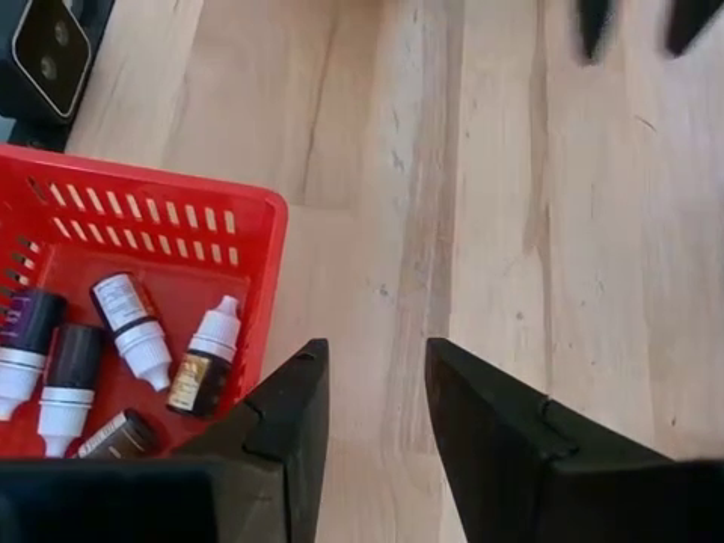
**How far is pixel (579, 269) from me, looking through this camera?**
236 mm

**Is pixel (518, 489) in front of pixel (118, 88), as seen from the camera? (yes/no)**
yes

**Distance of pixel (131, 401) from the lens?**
184 mm

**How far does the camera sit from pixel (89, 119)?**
220 mm

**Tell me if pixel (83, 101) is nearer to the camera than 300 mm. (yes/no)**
yes

